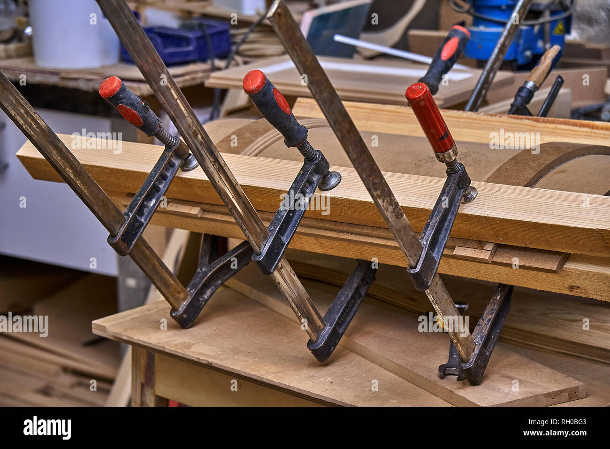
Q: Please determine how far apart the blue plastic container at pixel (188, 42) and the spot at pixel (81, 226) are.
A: 58cm.
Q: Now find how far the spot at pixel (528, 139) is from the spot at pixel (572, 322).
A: 31cm.
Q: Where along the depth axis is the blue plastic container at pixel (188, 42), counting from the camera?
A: 275cm.
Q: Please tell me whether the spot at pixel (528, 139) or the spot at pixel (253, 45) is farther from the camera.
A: The spot at pixel (253, 45).
